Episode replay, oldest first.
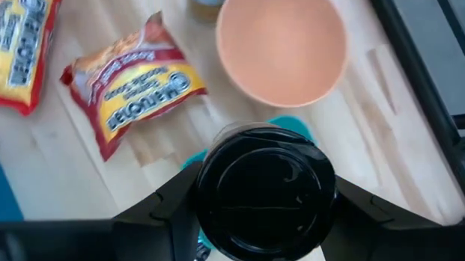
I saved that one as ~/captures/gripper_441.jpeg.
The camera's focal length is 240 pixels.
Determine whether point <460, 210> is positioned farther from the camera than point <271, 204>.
yes
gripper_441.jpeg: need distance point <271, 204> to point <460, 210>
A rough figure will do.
18 in
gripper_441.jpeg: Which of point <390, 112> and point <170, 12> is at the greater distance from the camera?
point <390, 112>
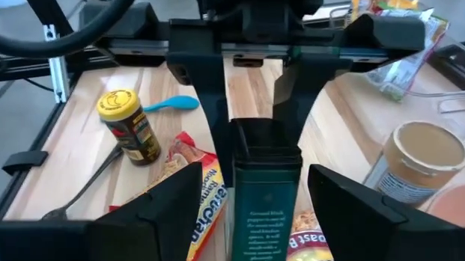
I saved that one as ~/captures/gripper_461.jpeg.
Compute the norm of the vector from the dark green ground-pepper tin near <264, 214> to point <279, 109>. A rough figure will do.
3 in
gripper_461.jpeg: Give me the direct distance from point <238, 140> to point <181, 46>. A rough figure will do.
2 in
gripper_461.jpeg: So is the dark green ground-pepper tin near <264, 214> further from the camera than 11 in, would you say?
no
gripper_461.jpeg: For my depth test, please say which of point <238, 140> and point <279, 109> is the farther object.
point <279, 109>
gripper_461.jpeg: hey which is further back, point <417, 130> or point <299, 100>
point <417, 130>
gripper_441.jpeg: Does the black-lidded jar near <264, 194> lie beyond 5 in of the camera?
no
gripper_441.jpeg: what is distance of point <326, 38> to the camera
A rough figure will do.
11 in
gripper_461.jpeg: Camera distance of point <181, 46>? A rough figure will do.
5 in
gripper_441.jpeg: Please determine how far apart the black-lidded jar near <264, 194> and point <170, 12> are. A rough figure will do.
12 in
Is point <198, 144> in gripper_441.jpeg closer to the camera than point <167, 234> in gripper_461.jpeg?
no
